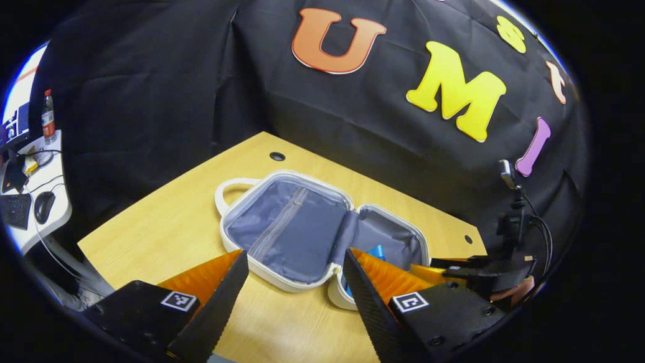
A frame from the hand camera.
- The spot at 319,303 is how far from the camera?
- 10.9 in
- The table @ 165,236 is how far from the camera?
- 9.7 in
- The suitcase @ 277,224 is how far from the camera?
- 12.6 in
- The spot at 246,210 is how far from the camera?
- 12.4 in
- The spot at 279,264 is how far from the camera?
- 10.2 in
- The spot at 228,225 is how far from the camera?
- 10.8 in
